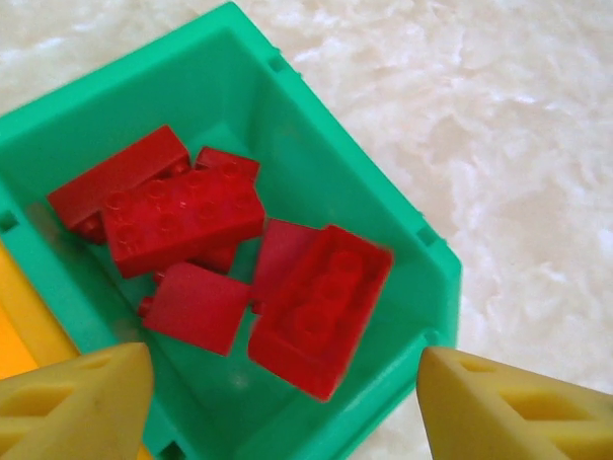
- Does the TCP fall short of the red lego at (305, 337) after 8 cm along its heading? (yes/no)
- no
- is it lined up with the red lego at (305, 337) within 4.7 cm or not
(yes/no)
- yes
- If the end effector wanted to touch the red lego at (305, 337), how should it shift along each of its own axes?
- right 0.7 cm, down 3.0 cm, forward 4.2 cm
